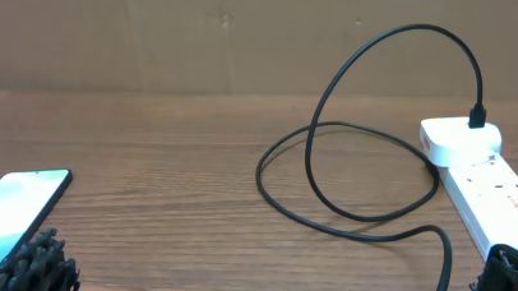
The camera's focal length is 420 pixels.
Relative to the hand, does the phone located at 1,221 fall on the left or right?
left
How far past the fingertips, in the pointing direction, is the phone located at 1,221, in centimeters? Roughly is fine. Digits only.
23
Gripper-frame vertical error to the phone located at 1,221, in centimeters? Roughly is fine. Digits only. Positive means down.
18
